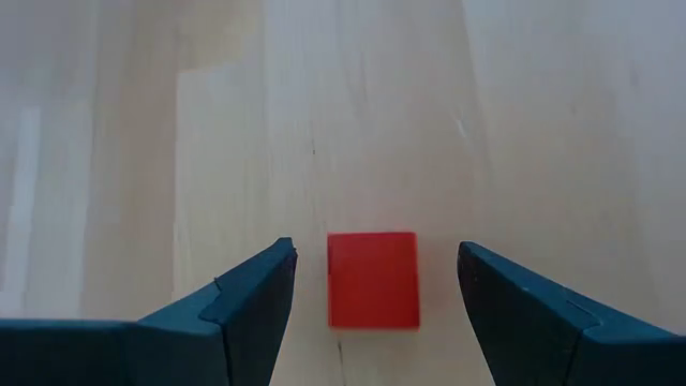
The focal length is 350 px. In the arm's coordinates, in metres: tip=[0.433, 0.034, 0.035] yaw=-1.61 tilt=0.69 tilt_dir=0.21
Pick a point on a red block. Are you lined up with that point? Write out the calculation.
Red block: pixel (374, 280)
Where the gripper would land if lowered vertically: (381, 261)
Error right in the picture ≈ -0.003 m
Error up in the picture ≈ -0.006 m
Picture right, in the arm's axes = (cos(yaw), sin(yaw)) = (cos(-1.61), sin(-1.61)) = (-0.039, -0.999)
Picture up, in the arm's axes = (-sin(yaw), cos(yaw)) = (0.999, -0.039)
Move = error right × picture right + error up × picture up = -0.003 × (-0.039, -0.999) + (-0.006) × (0.999, -0.039) = (-0.006, 0.003) m
Goal = tip + move = (0.433, 0.034) + (-0.006, 0.003) = (0.427, 0.037) m
Distance to move = √((-0.006)² + 0.003²) = 0.007 m
Lined up (within 0.02 m)? 0.007 < 0.02, so yes
